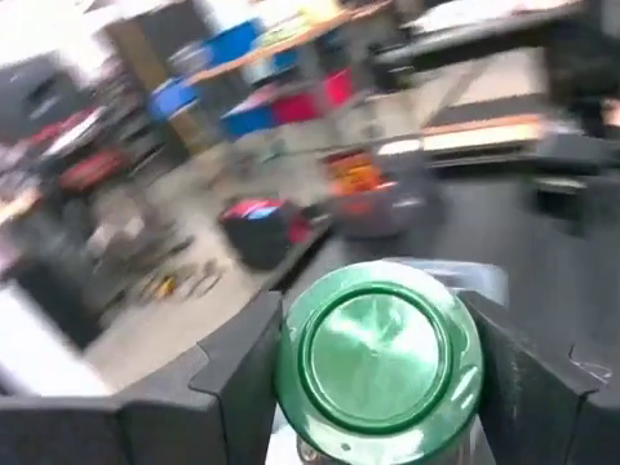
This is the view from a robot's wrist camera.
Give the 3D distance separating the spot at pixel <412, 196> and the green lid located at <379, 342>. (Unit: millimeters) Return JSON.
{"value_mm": 572}

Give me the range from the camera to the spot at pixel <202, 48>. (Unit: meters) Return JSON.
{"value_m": 3.385}

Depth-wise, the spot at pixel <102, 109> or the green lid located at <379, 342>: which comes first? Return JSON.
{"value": "green lid located at <379, 342>"}

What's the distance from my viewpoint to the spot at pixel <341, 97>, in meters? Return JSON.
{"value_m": 3.366}

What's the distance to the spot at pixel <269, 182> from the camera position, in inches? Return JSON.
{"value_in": 154.2}

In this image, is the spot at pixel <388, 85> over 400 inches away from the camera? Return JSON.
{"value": false}

